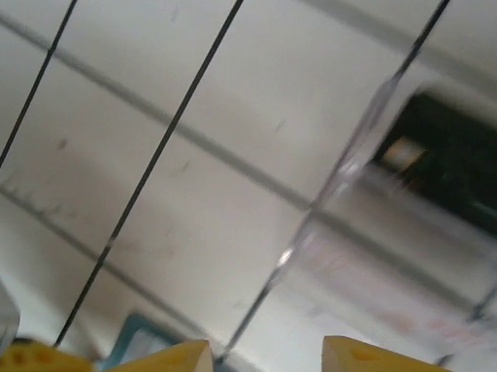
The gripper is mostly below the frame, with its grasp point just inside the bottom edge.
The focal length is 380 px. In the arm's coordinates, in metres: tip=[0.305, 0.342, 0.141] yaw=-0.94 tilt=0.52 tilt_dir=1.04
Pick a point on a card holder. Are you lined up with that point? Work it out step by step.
Card holder: at (137, 331)
Spot straight below the gripper: (313, 279)
Gap right in the image ~ -0.113 m
Gap up in the image ~ -0.035 m
Image right, in the arm's axes = (cos(yaw), sin(yaw)) = (cos(-0.94), sin(-0.94)) = (0.590, -0.808)
Image up, in the arm's axes = (-sin(yaw), cos(yaw)) = (0.808, 0.590)
Move = gap right * image right + gap up * image up = -0.113 * (0.590, -0.808) + (-0.035) * (0.808, 0.590) = (-0.095, 0.071) m
Goal = tip + move = (0.305, 0.342) + (-0.095, 0.071) = (0.210, 0.413) m
Length of the move = sqrt((-0.095)**2 + 0.071**2) = 0.119 m
Lined up (within 0.02 m)? 0.119 >= 0.02, so no
